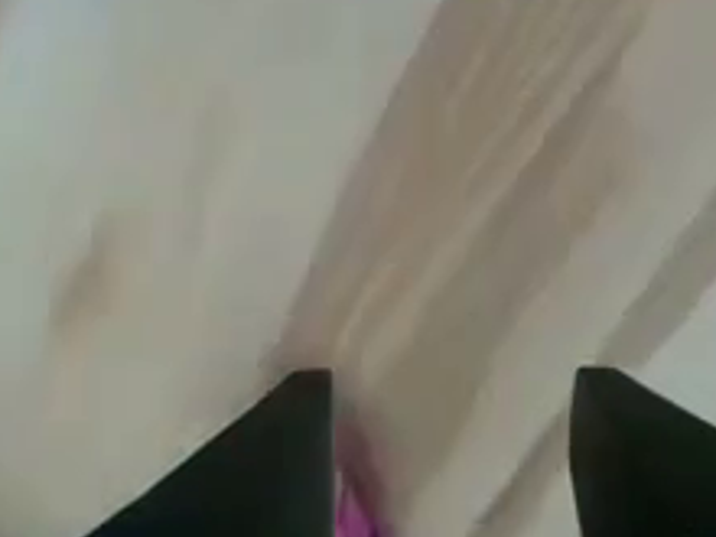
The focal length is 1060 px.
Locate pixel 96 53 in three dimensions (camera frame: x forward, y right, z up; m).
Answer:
(0.260, -0.065, 0.053)

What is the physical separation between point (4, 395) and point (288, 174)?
97 millimetres

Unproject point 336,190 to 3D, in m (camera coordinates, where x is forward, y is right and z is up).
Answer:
(0.277, -0.006, 0.021)

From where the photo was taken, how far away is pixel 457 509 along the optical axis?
31.1 centimetres

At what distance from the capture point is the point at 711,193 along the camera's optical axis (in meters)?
0.289

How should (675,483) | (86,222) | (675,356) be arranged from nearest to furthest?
(675,483), (86,222), (675,356)

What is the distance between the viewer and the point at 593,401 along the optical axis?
106 mm

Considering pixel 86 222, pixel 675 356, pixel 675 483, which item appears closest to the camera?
pixel 675 483

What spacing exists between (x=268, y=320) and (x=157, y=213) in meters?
0.042

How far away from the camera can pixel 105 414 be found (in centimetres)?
29.0

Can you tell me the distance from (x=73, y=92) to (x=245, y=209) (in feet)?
0.172

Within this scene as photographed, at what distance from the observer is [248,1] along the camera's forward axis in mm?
260

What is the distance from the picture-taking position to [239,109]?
0.879 feet

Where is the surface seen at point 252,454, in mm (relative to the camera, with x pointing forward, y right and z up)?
(85, -8, -15)

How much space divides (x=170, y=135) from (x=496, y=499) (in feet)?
0.463

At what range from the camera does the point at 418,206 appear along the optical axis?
28.1 centimetres

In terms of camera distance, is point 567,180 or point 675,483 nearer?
point 675,483

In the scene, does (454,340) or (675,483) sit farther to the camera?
(454,340)

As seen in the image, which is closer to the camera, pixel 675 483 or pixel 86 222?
pixel 675 483

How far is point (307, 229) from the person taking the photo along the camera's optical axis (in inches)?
11.02

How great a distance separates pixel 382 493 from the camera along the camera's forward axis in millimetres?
307

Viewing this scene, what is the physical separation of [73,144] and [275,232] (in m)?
0.056
